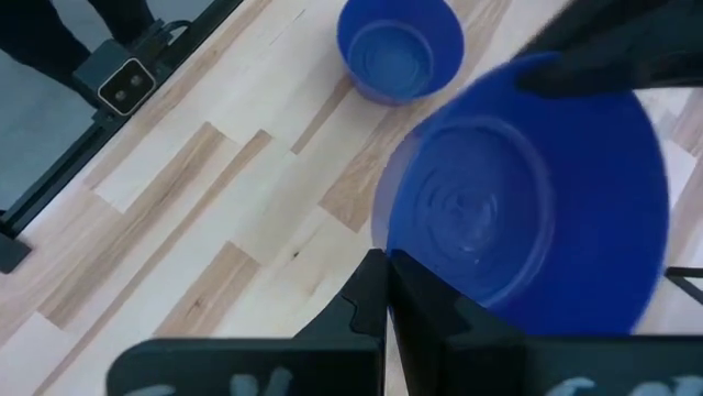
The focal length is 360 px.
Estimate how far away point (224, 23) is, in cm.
34.4
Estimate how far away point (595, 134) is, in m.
0.135
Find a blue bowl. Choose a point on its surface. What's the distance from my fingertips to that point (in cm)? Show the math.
Where the fingertips would meet: pixel (387, 261), depth ≈ 10.9 cm
Blue bowl: pixel (399, 36), depth ≈ 36.4 cm
Ahead = object depth - fingertip depth = 36.4 - 10.9 = 25.5 cm
Right of the fingertips ≈ 3.7 cm
Down from the fingertips ≈ -18.5 cm
Total distance = √(ahead² + right² + down²) = √(25.5² + 3.7² + (-18.5)²) = 31.7 cm
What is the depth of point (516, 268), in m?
0.158
